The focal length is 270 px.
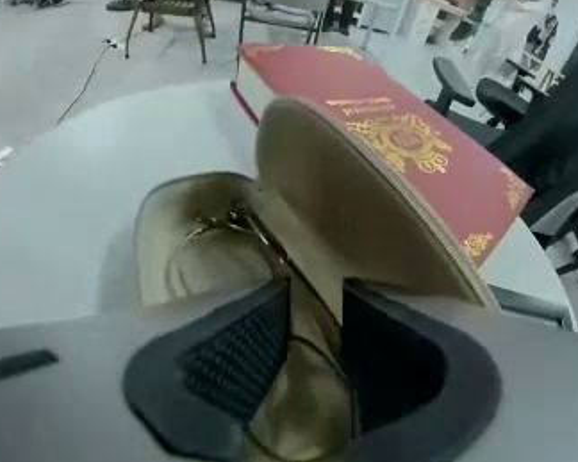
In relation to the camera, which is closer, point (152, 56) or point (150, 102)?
point (150, 102)

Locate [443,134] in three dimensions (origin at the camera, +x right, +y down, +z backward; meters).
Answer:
(0.145, -0.083, -0.215)

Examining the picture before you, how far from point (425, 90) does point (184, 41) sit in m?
2.202

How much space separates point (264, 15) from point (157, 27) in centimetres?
124.5

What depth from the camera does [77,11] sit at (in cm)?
173.3

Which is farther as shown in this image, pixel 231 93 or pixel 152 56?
pixel 152 56

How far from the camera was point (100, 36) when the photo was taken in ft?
5.000

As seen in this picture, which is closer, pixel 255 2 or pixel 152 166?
pixel 152 166

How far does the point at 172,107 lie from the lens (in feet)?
0.765

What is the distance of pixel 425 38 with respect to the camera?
3182 millimetres

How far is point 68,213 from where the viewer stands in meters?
0.163

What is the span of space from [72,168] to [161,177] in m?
0.074

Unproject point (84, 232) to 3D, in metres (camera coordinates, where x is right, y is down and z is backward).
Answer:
(-0.134, 0.008, -0.161)

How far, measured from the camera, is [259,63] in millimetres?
216

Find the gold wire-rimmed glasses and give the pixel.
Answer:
(302, 389)

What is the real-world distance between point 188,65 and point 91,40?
0.925 metres

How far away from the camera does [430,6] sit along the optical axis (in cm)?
270.4

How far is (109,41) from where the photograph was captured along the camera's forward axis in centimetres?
149.0
